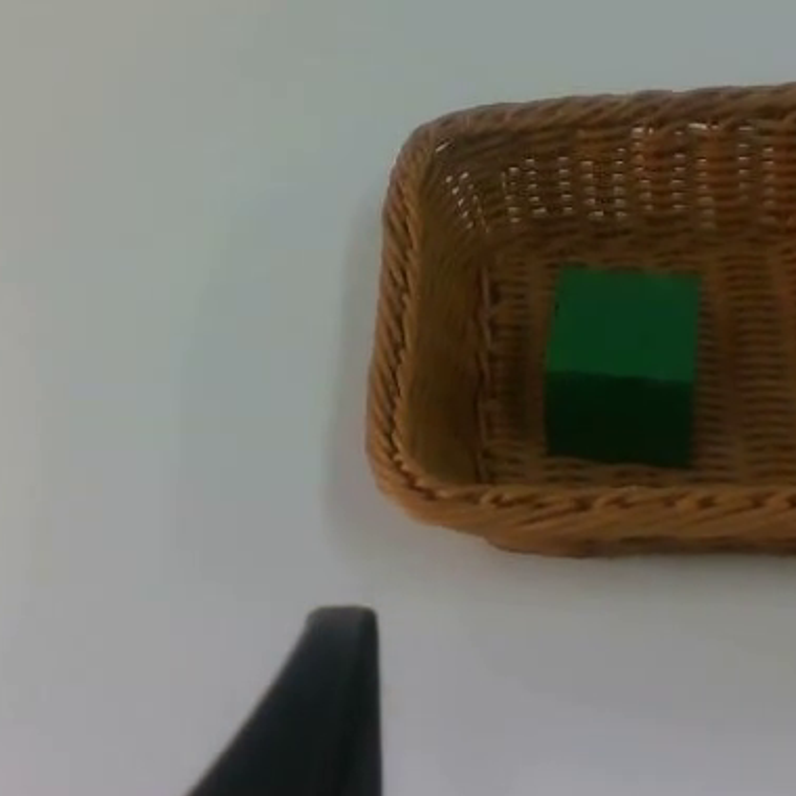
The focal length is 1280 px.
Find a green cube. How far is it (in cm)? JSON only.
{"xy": [621, 359], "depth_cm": 42.4}
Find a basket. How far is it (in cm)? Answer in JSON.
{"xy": [778, 191], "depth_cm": 50.9}
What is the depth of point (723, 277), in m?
0.509
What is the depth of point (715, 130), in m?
0.498
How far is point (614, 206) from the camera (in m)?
0.519
